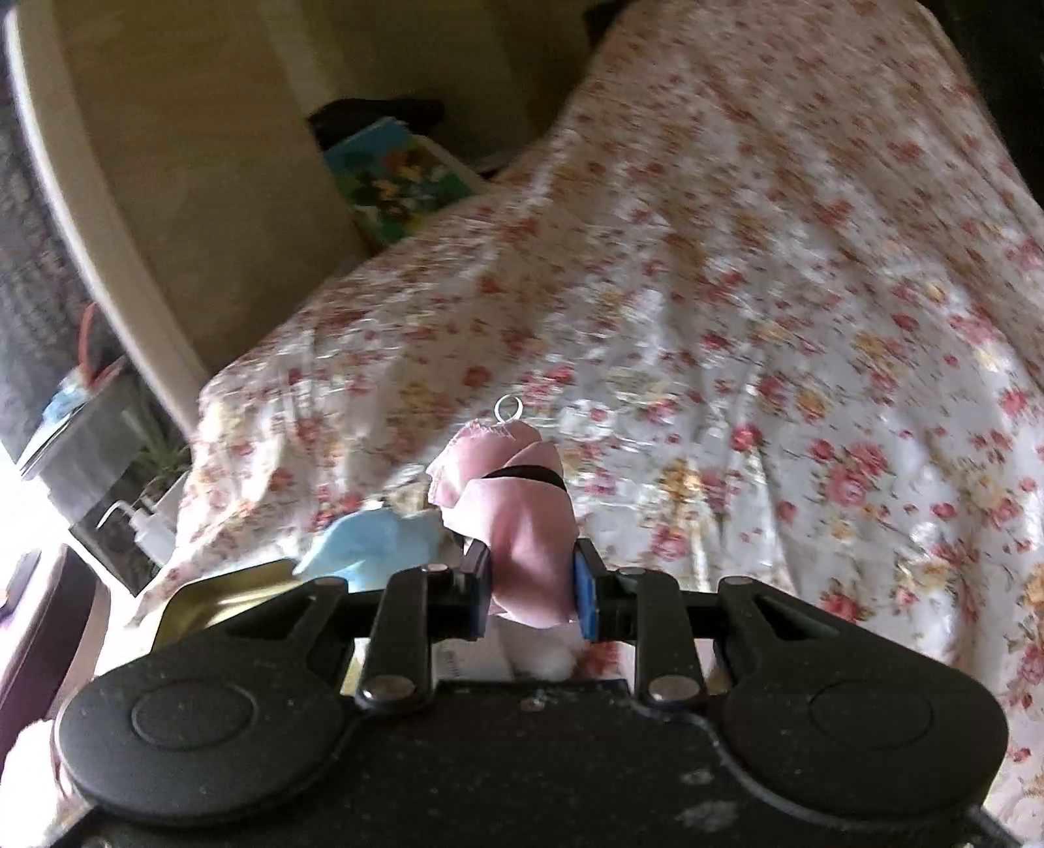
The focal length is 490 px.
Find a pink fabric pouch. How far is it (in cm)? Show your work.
Location: (523, 519)
Endpoints: (465, 536), (572, 508)
Size in the image = √((572 - 465)² + (536 - 508)²) = 111 px
Physical size ≈ 2.9 cm
Distance from the camera = focal length × physical size / size in the image = 490 × 2.9 / 111 = 12.8 cm
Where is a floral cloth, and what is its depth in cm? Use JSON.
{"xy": [759, 281], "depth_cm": 40.1}
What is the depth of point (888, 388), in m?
0.269
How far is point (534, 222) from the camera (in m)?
0.504
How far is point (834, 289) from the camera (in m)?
0.355
